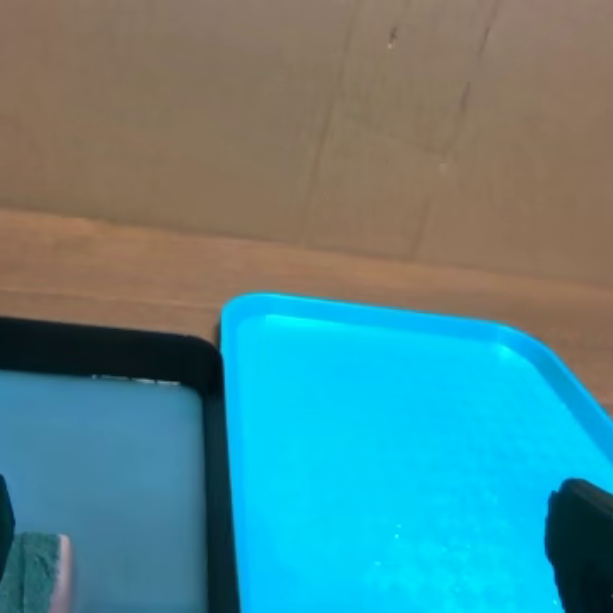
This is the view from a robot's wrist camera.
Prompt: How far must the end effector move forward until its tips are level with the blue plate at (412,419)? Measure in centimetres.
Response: 25.3

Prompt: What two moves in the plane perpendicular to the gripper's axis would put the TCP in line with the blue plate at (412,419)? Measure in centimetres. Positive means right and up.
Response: [9.4, -17.5]

